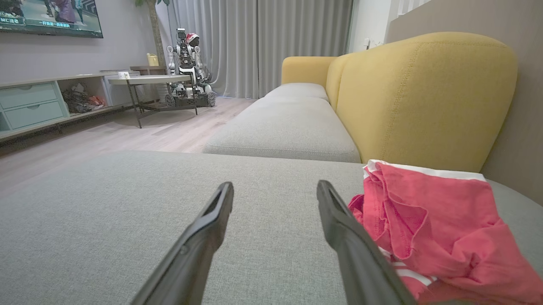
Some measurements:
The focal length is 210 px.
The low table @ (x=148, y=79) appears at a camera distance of 1.99 metres.
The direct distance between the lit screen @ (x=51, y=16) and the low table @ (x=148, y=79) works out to 1.09 metres.
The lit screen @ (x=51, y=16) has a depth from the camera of 1.82 metres.
